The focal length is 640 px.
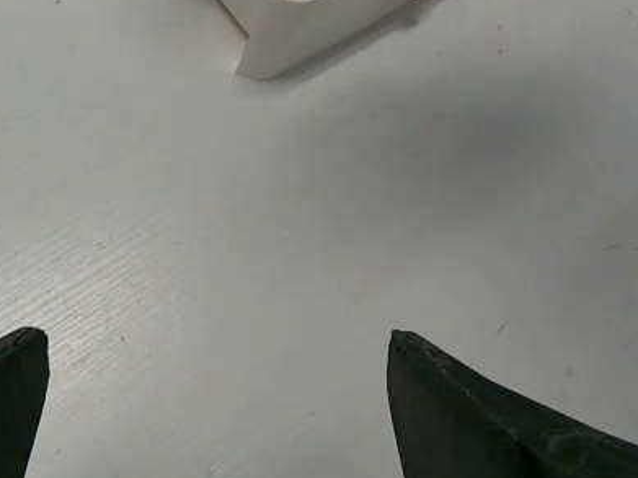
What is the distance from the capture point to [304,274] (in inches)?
14.97

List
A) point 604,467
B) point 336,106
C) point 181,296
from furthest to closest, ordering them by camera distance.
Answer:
point 336,106, point 181,296, point 604,467

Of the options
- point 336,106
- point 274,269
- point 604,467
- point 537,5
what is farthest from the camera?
point 537,5

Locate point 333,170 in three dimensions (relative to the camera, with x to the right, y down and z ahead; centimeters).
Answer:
(0.8, -4.3, 41.1)

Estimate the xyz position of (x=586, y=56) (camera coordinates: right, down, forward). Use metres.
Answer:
(0.204, -0.140, 0.527)

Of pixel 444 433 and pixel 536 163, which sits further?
pixel 536 163

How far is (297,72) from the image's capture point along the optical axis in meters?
0.427

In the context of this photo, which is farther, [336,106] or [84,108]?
[336,106]

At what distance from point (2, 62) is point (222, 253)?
0.557 ft

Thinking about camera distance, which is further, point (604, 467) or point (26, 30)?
point (26, 30)

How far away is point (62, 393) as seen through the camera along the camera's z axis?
0.309 meters

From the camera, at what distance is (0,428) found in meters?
0.112

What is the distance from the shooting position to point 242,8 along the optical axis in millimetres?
402

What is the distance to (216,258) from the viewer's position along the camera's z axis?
0.364m

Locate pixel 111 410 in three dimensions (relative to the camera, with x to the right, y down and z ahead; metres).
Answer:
(-0.106, 0.088, 0.316)

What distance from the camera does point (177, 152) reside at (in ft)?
1.236

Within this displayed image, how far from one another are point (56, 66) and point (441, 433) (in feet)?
1.116

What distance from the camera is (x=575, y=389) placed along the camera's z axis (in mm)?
421

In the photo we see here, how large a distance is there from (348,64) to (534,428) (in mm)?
381

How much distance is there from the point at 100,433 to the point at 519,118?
0.356 meters

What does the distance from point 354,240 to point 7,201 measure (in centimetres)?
20.3

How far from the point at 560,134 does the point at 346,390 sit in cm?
25.7

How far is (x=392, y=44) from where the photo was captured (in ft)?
1.519
